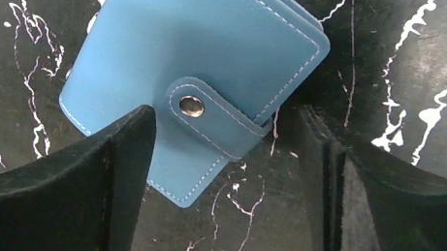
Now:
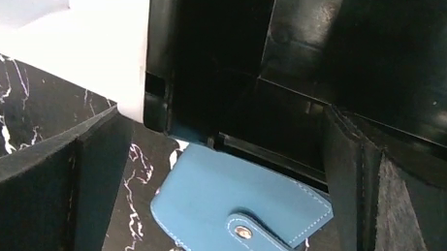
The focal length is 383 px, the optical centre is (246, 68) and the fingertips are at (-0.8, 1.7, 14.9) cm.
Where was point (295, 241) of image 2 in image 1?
[264, 114]
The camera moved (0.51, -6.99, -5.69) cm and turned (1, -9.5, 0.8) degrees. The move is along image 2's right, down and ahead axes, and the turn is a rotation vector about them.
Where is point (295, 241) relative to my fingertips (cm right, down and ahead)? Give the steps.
Match in image 1: (264, 114)
Lens distortion: small
With the camera's turn undone = (264, 114) rotated by (-1, 9.5, -0.8) degrees = (330, 121)
Disparity in y = 121 - 241 = -120 px
Pixels from centre = 121 - 68 = 53 px
Depth = (focal length * move down - pixels from centre * move ahead) / disparity = (383 * (-6.99) - 53 * (-5.69)) / (-120) = (-2677.17 - (-301.57)) / (-120) = -2375.6 / (-120) = 19.8 cm
Right of the camera = (x - centre x) * depth / focal length = (295 - 246) * 19.8 / 383 = 2.5 cm
Down from the camera = (y - centre y) * depth / focal length = (241 - 68) * 19.8 / 383 = 8.9 cm
From the fingertips = (right, down, depth) - fingertips = (2.5, 8.9, 19.8) - (-0.8, 1.7, 14.9) = (3.3, 7.2, 4.9) cm
Between the fingers? no
